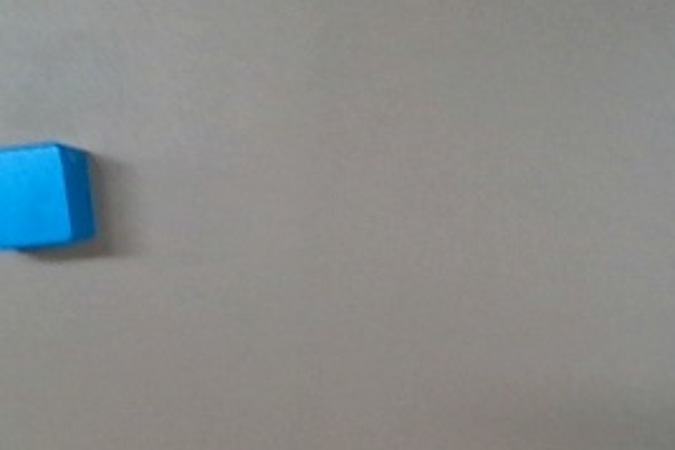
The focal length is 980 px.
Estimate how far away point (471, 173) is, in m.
0.52
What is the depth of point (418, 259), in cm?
52.2
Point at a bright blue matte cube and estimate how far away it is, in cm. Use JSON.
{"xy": [26, 190], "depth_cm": 47.5}
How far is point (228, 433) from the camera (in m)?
0.54
